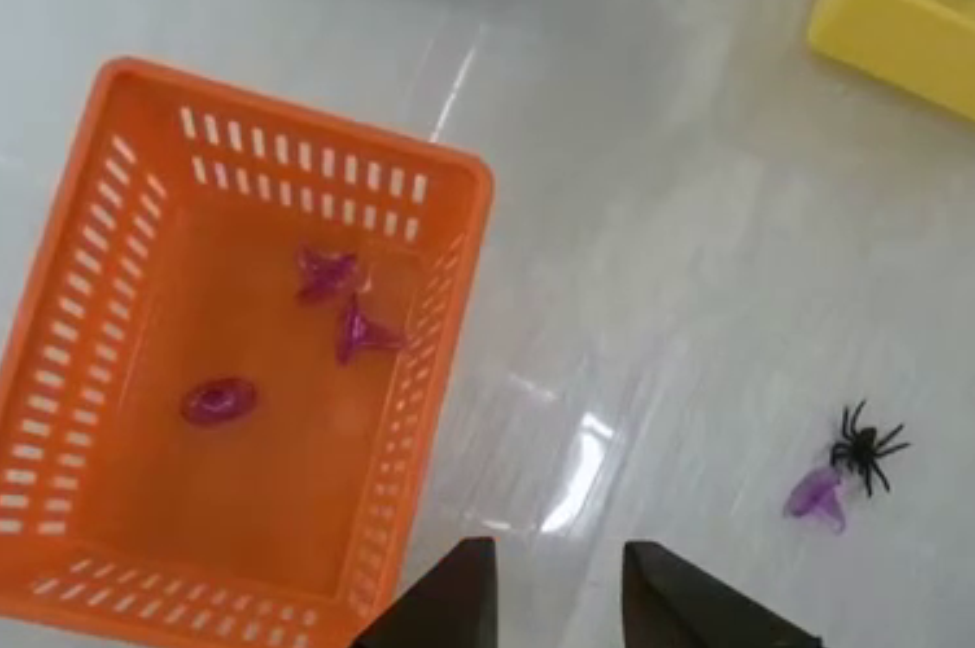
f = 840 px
After giving the photo a quarter turn to the right, is the gripper above or below the black spider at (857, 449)?
Answer: above
Suppose I mirror this picture across its horizontal axis. Would the black spider then appear on the right or left?
Answer: right
